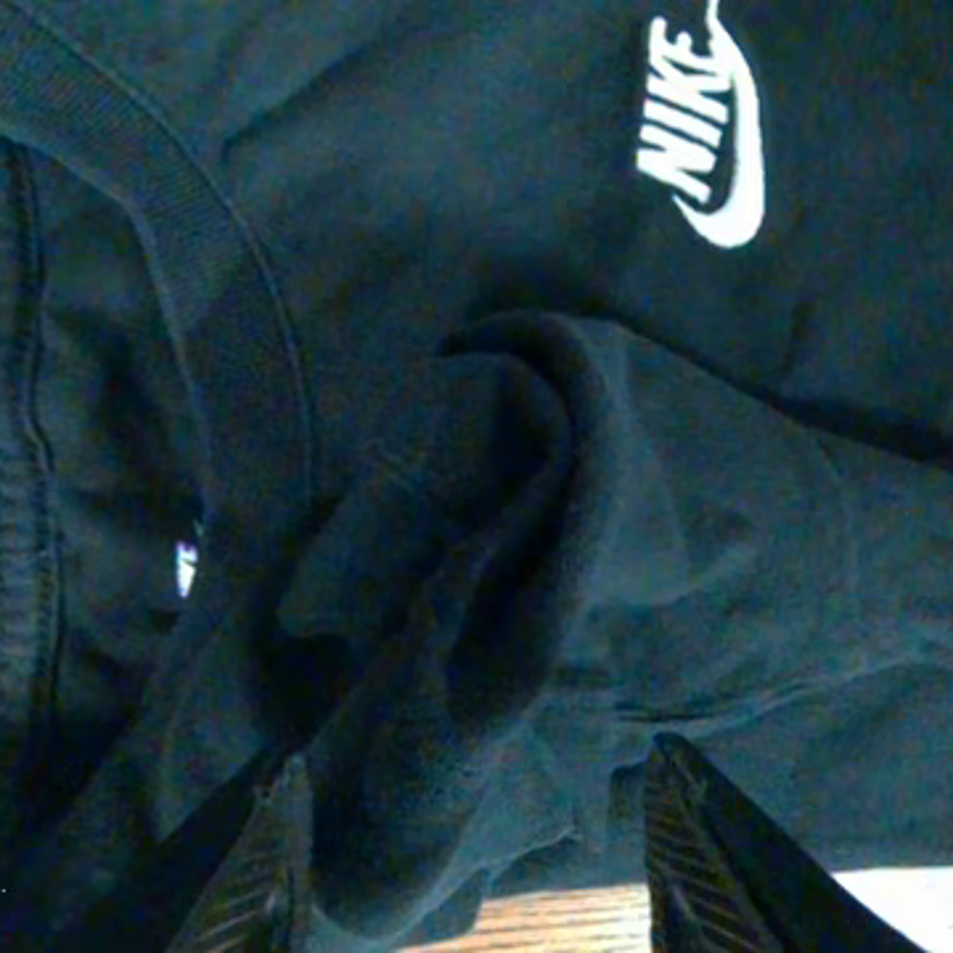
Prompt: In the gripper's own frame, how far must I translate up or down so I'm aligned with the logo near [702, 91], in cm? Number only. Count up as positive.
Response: 6.7

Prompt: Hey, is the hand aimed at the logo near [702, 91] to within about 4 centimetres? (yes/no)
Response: no

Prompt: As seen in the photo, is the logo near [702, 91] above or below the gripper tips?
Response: above

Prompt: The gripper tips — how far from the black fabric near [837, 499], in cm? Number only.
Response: 9.4

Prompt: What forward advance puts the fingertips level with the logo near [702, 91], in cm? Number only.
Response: 9.1

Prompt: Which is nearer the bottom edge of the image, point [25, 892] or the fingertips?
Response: point [25, 892]

